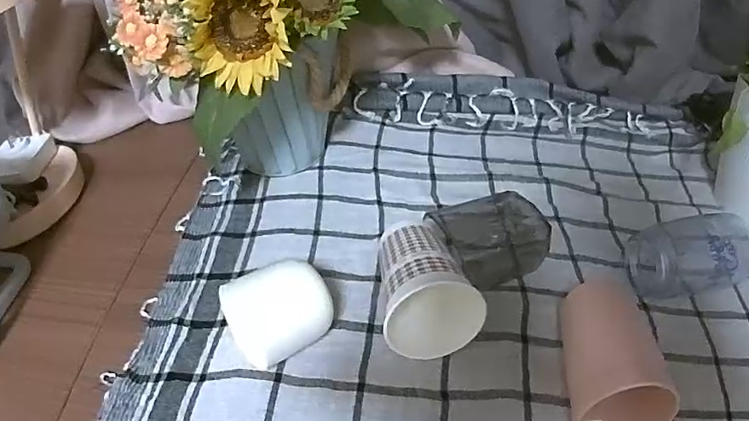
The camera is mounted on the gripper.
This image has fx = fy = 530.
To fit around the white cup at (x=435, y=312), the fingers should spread 6 cm.
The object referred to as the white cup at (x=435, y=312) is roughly 11 cm long.
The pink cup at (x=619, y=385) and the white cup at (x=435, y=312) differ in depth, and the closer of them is the pink cup.
